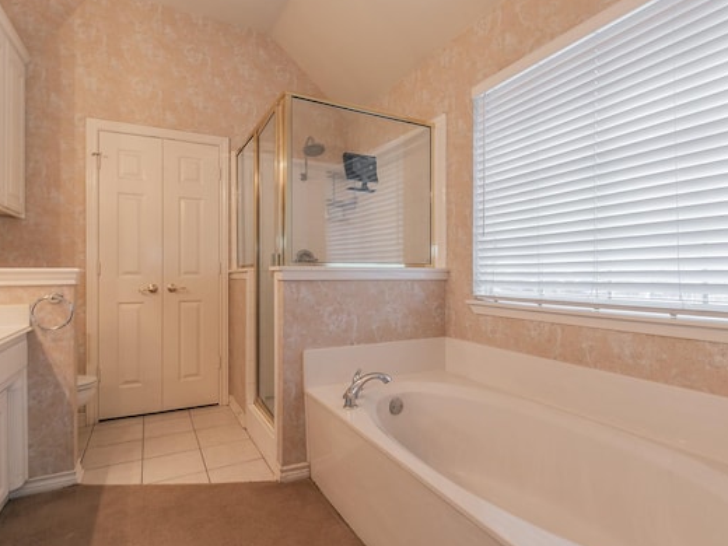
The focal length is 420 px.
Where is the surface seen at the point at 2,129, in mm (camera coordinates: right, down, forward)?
(-1966, -780, 2359)

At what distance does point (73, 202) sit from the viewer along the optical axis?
2.88 m

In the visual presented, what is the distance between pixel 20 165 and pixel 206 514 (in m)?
2.36

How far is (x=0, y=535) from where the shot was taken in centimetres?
166

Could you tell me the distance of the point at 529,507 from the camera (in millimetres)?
1555

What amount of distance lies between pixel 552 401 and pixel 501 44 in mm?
1705

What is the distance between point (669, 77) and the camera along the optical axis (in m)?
1.38

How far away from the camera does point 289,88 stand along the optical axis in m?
3.54

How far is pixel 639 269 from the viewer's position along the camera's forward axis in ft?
4.84

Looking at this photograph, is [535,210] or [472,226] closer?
[535,210]

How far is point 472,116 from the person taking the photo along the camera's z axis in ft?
7.40

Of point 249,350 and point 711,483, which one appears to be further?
point 249,350

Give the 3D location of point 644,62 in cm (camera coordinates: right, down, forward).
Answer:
(99, -74, 145)

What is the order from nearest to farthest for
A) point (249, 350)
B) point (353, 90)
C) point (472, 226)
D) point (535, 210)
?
point (535, 210) < point (472, 226) < point (249, 350) < point (353, 90)

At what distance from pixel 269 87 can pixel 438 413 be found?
287 centimetres

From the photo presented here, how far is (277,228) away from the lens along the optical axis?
223cm

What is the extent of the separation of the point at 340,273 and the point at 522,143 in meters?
1.07

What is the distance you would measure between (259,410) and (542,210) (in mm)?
1937

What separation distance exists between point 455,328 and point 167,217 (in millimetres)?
2220

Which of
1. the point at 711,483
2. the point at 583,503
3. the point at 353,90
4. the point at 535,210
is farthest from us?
the point at 353,90

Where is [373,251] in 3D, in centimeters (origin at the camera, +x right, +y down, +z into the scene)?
(5, -12, 240)

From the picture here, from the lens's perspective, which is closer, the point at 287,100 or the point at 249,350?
the point at 287,100

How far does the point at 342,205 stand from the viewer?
233cm
